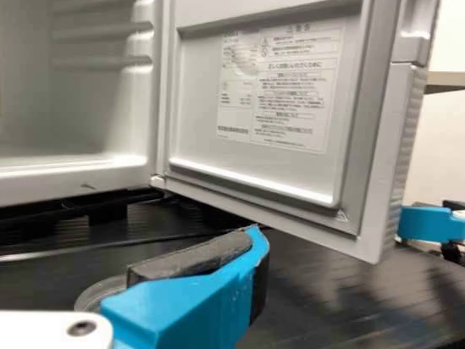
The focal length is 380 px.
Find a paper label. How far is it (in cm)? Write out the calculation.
Position in the image: (279, 69)
Opposite edges: (269, 145), (284, 26)
Apparent size = sqrt((284 - 269)^2 + (145 - 26)^2) = 120 px
Real size: about 11.5 cm
Depth = focal length * real size / apparent size = 380 * 11.5 / 120 = 36.4 cm
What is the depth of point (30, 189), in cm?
42.5
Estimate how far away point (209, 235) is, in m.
0.484
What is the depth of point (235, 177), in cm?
42.8
